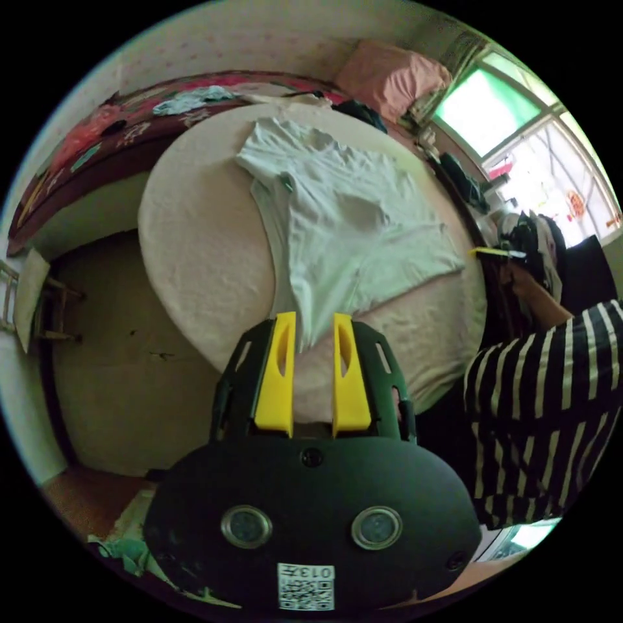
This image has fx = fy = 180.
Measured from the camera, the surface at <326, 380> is 20.0 cm away.
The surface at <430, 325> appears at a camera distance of 28.8 cm.
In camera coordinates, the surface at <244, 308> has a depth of 18.9 cm.
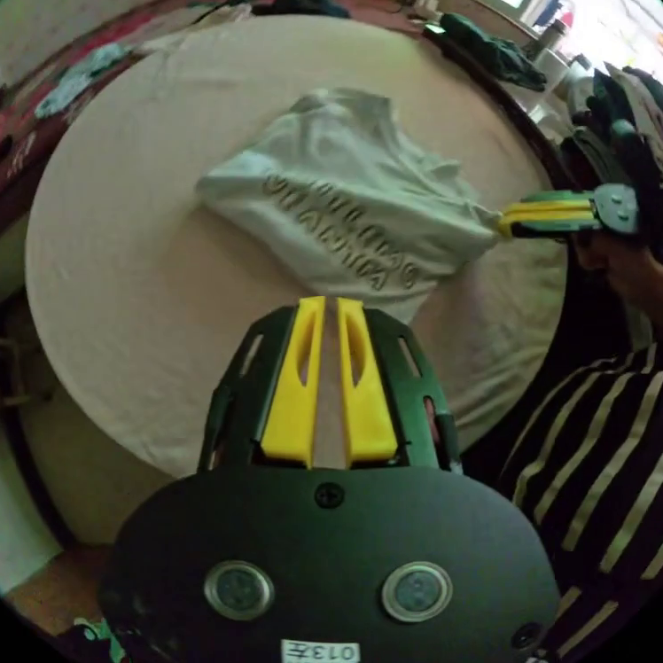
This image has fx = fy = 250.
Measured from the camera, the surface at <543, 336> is 22.5 cm away.
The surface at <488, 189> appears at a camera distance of 23.2 cm.
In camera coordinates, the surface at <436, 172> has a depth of 21.2 cm.
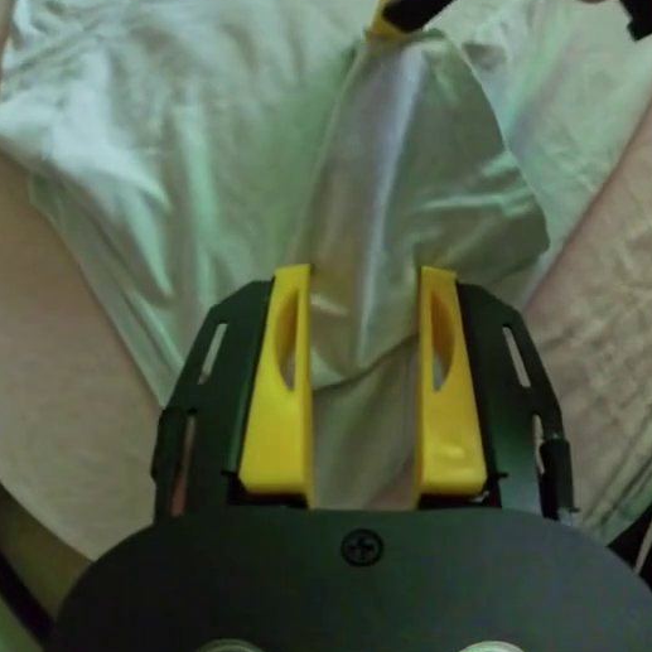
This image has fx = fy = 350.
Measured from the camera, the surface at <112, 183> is 14.8 cm away.
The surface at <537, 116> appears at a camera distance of 14.9 cm.
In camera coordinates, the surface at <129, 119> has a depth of 15.7 cm.
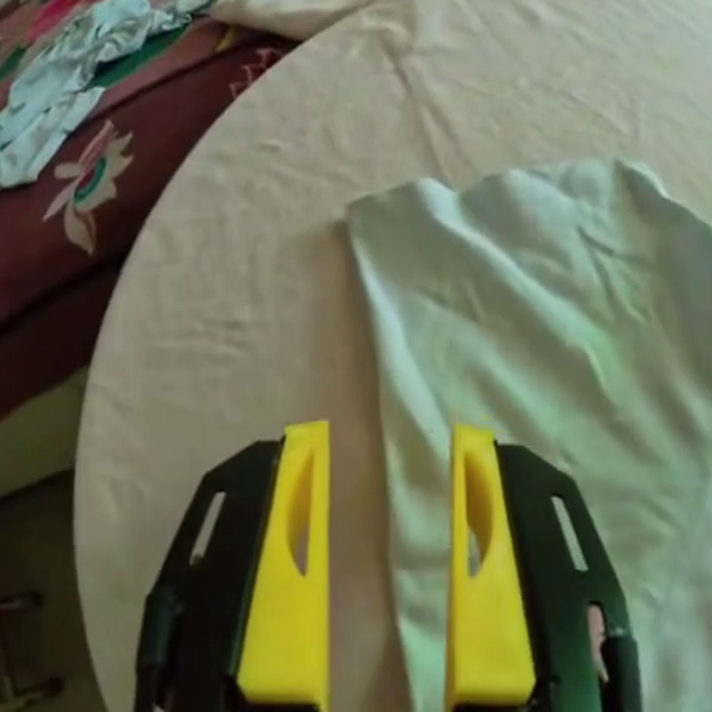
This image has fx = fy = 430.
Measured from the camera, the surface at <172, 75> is 37.1 cm away.
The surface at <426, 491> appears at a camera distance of 15.6 cm.
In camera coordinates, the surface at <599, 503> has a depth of 14.3 cm.
